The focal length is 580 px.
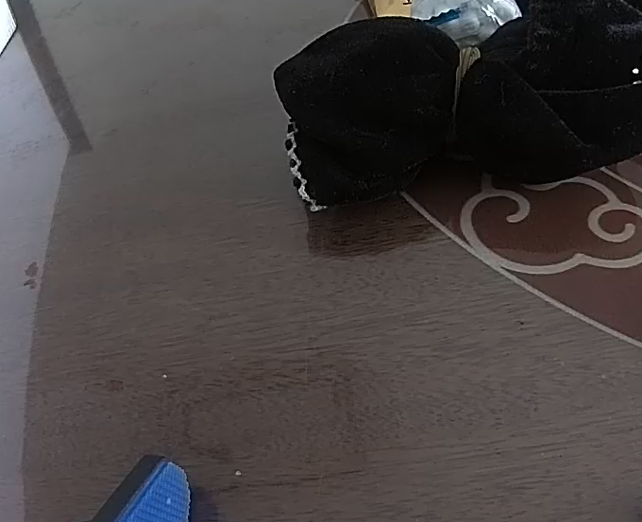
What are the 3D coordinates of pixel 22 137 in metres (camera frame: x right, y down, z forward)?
(-0.132, -0.054, 0.228)

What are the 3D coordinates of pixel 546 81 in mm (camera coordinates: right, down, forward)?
(59, -49, 143)

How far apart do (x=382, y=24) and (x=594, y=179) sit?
0.078 metres

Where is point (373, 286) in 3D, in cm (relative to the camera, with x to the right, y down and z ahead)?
(1.3, 0.6, 14.8)

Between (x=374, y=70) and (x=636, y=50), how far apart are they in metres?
0.074

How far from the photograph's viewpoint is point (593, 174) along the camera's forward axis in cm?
16.2

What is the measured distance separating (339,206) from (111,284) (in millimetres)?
70

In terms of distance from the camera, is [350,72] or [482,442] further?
[350,72]

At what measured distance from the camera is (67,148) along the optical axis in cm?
21.4

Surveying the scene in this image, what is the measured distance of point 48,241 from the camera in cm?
18.1

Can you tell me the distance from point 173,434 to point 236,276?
0.047m

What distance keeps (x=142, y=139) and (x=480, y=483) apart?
16.5 centimetres

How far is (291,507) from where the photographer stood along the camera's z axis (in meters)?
0.115

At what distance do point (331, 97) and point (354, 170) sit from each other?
0.021 m

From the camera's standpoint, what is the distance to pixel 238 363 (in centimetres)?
14.0

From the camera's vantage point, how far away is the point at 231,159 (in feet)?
0.624

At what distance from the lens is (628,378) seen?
119 millimetres

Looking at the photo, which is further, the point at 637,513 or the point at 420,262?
the point at 420,262

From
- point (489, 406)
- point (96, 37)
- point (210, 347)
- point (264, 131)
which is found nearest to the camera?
point (489, 406)

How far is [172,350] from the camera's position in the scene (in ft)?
0.477

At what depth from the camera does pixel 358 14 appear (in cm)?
24.5

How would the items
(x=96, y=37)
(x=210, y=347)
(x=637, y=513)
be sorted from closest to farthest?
(x=637, y=513)
(x=210, y=347)
(x=96, y=37)

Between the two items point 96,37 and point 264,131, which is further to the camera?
point 96,37
